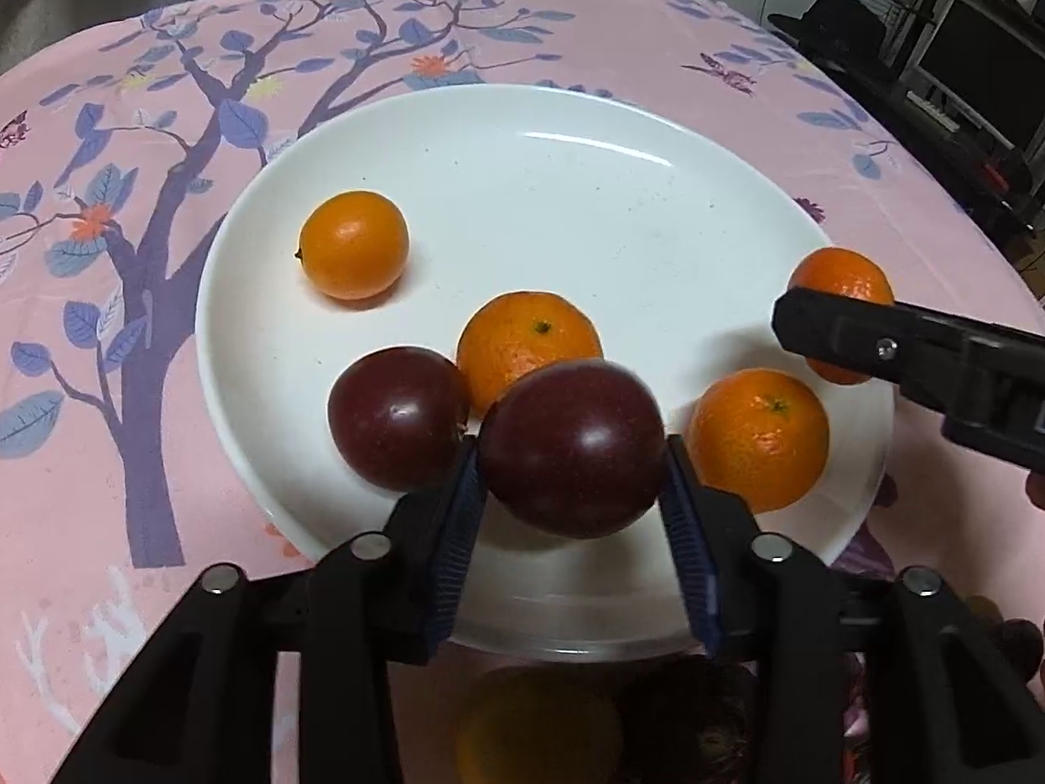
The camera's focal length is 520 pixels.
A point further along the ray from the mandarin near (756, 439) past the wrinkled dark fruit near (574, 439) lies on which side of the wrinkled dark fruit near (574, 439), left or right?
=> left
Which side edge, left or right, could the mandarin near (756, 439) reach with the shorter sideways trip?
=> right
